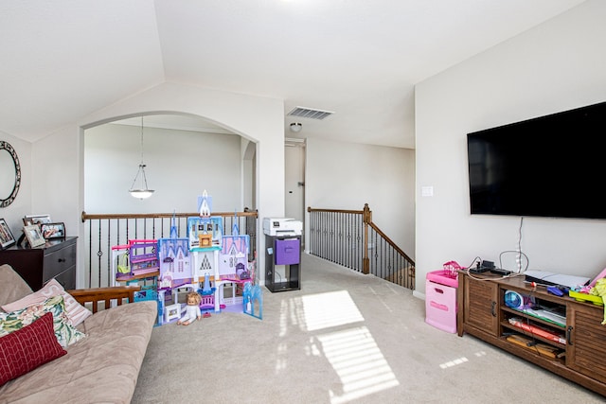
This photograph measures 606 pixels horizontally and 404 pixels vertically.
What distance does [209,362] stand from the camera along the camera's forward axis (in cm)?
215

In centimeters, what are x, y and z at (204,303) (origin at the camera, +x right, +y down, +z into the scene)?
(-109, 113, 323)

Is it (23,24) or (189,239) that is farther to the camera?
(189,239)

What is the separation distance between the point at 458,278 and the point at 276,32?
2.73m

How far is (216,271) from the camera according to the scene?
3.14m

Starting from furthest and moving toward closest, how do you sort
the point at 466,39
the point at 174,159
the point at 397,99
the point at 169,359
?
the point at 174,159, the point at 397,99, the point at 466,39, the point at 169,359

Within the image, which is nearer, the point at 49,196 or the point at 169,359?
the point at 169,359

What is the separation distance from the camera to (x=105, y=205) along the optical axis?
5.56 metres

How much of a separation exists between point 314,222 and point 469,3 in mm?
5020

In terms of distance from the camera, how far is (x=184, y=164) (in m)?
6.14

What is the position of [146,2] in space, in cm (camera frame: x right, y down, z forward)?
(-116, -147, 214)

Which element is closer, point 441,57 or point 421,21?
point 421,21

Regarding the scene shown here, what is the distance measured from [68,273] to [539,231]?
14.9 ft

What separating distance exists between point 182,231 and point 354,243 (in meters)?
3.68

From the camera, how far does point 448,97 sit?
322 cm

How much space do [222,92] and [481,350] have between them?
13.3ft

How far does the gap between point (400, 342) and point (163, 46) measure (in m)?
3.50

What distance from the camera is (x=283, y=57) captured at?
3043 millimetres

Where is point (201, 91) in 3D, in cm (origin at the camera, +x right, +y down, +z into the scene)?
(-135, -147, 386)

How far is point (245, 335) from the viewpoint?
2.60m

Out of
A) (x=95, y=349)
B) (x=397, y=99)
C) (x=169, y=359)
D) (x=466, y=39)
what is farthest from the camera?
(x=397, y=99)

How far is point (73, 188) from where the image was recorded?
11.3ft

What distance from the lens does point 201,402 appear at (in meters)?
1.72
